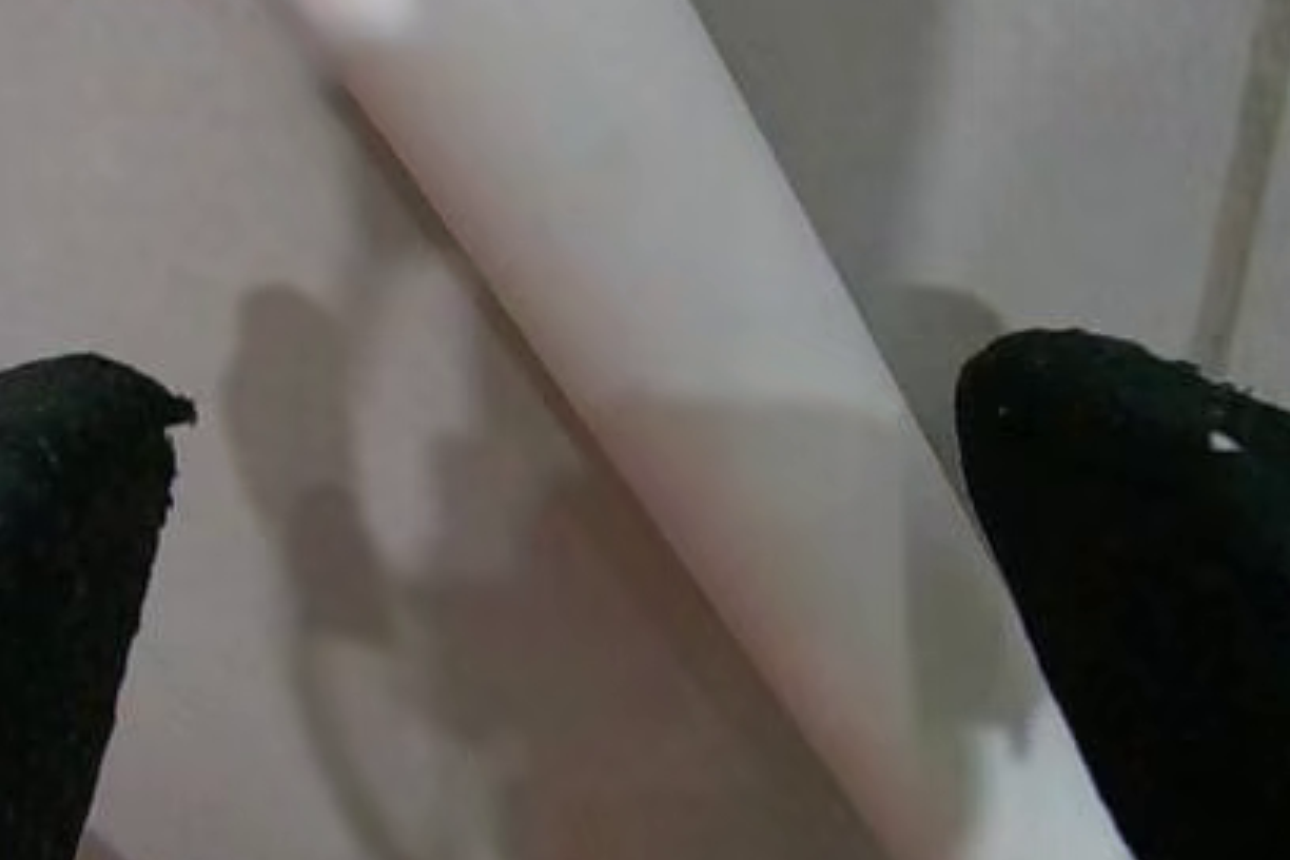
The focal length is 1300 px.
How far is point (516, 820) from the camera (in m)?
0.226
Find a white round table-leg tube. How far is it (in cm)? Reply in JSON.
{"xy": [529, 124], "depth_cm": 11.4}
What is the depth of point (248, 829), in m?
0.261
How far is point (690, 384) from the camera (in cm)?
12.2
